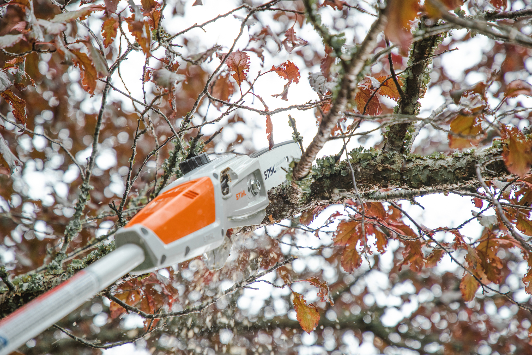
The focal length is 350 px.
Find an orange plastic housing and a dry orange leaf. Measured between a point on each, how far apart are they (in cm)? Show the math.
Orange plastic housing: at (180, 210), depth ~ 49.2 cm
Dry orange leaf: at (86, 71), depth ~ 50.7 cm
Gap across the image ~ 24.6 cm
Depth gap = 50.7 - 49.2 = 1.5 cm
Distance = sqrt(gap across the image**2 + depth gap**2) = sqrt(24.6**2 + 1.5**2) = 24.6 cm
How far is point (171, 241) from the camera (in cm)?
46.8
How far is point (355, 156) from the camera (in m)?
0.678
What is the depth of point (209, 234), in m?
0.522
